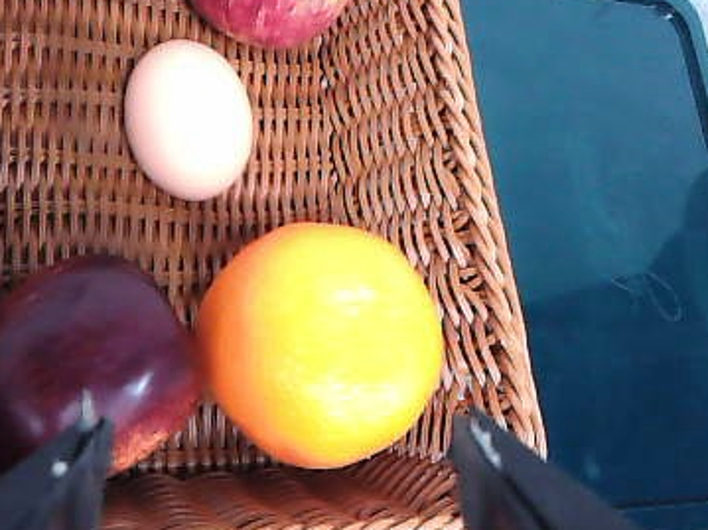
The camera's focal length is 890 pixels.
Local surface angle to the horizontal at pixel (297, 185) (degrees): 2
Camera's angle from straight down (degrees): 31
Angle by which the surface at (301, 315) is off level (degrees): 18
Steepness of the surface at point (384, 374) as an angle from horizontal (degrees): 18
